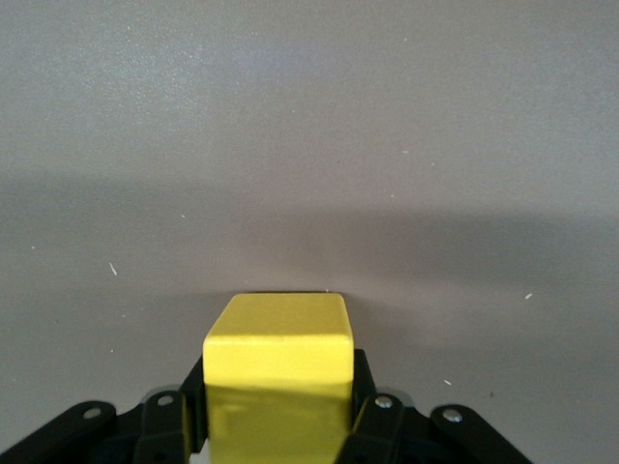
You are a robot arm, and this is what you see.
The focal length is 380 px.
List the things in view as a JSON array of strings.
["yellow block", "black gripper fingers", "grey surface"]
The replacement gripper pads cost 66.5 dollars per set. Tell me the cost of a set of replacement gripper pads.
A set of replacement gripper pads costs 66.5 dollars.
The block at x=278, y=367 and point x=375, y=271: distance? [inches]
2.6
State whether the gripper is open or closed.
Closed around an object
camera to the block at x=278, y=367 distance pls
[inches]
5.0
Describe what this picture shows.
A black two-fingered gripper holds a yellow block over a plain grey surface dotted with small pale specks.
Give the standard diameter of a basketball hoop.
18 inches (about 46 cm)
